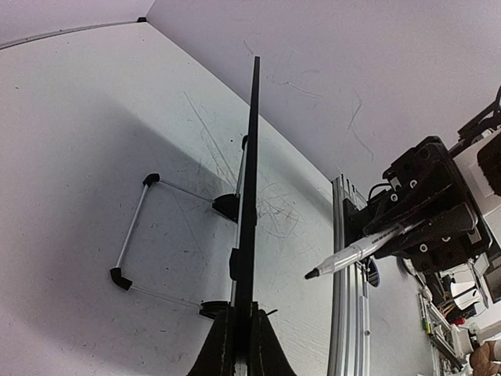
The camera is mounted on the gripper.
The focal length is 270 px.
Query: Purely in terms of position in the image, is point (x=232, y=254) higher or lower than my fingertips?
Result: Higher.
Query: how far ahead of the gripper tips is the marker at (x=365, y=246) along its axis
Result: 0.04m.
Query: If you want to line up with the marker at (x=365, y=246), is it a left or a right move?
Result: Right.
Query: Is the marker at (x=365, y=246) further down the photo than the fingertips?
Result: No.
